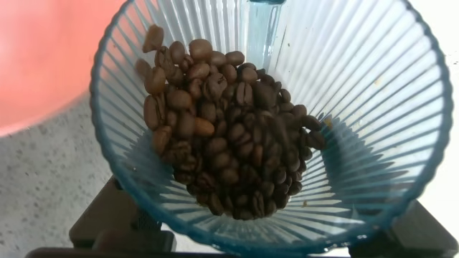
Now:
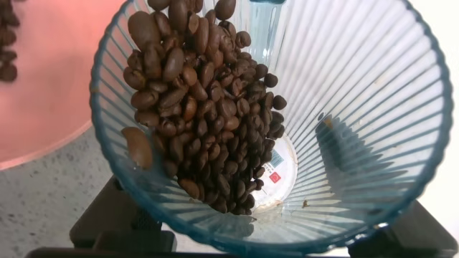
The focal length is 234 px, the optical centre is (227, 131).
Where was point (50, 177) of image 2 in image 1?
[13, 149]
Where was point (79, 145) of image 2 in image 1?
[57, 118]
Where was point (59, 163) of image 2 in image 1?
[27, 135]
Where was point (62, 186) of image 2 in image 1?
[25, 162]
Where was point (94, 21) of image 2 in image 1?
out of view
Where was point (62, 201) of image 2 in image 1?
[22, 178]
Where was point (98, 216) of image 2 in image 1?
on the gripper
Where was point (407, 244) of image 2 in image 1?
on the gripper
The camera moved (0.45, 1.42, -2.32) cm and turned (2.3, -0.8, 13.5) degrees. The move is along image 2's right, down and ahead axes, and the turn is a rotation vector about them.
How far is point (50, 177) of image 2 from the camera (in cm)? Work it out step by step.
In image 1: (13, 149)
Lens distortion: small
Without the rotation = (13, 149) rotated by (-2.3, 0.8, -13.5) degrees = (28, 207)
Parallax in y = 207 - 177 = 30 px
Pixels from centre = 207 - 131 = 76 px
Depth = (focal length * move down - pixels from centre * move ahead) / parallax = (234 * 1.42 - 76 * (-2.32)) / 30 = (332.28 - (-176.32)) / 30 = 508.6 / 30 = 17.0 cm
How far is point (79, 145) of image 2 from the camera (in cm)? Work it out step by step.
In image 1: (57, 118)
Lens distortion: small
Without the rotation = (57, 118) rotated by (-2.3, 0.8, -13.5) degrees = (64, 167)
Parallax in y = 167 - 145 = 22 px
Pixels from centre = 167 - 131 = 36 px
Depth = (focal length * move down - pixels from centre * move ahead) / parallax = (234 * 1.42 - 36 * (-2.32)) / 22 = (332.28 - (-83.52)) / 22 = 415.8 / 22 = 18.9 cm
